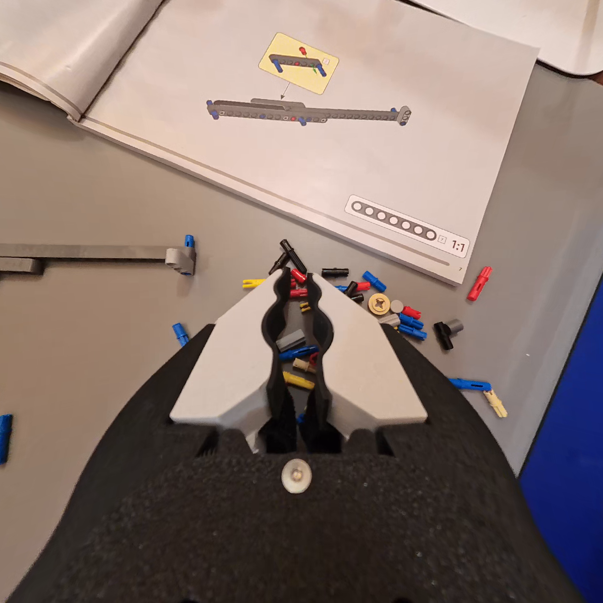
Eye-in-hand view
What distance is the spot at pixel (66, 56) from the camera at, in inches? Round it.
It's 6 in away.
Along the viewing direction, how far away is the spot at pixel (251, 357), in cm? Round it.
Roughly 8 cm.
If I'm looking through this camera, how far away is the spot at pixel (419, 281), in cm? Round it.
That's 16 cm.
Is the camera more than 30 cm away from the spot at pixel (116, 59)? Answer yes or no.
no
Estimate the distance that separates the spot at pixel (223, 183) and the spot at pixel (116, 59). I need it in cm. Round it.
It's about 12 cm.
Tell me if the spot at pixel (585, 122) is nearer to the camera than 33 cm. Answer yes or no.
yes
